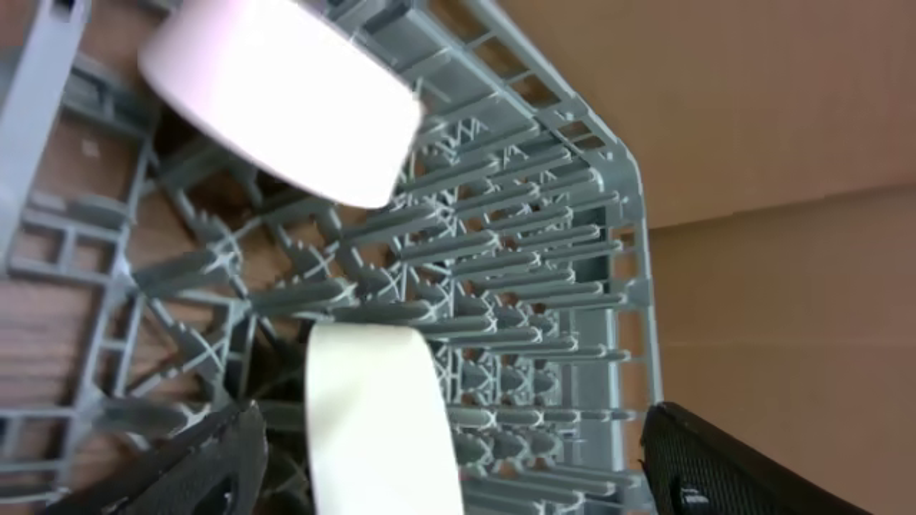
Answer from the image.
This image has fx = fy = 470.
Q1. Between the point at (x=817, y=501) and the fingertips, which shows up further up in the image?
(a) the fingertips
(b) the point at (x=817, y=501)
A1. (a) the fingertips

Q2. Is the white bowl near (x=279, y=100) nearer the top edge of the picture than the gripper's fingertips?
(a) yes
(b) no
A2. (a) yes

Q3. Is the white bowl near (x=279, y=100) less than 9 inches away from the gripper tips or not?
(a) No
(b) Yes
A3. (b) Yes

